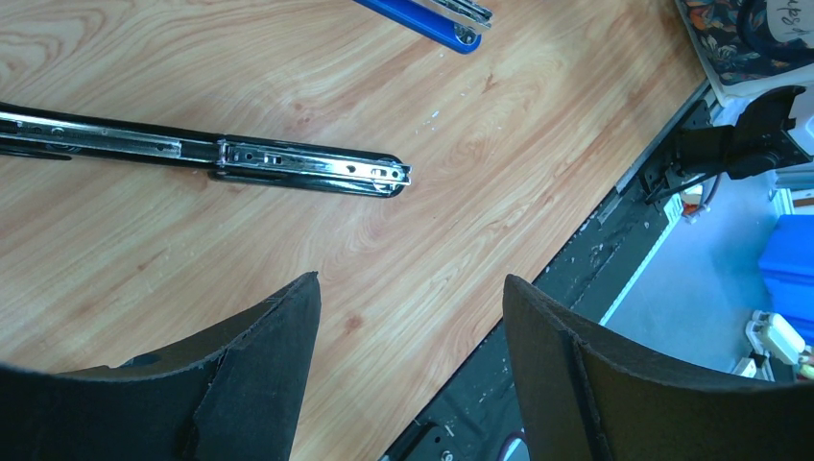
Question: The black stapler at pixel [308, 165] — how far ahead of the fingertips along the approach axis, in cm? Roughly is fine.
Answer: approximately 14 centimetres

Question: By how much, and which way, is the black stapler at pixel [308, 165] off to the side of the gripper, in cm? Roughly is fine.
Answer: 7 centimetres to the left

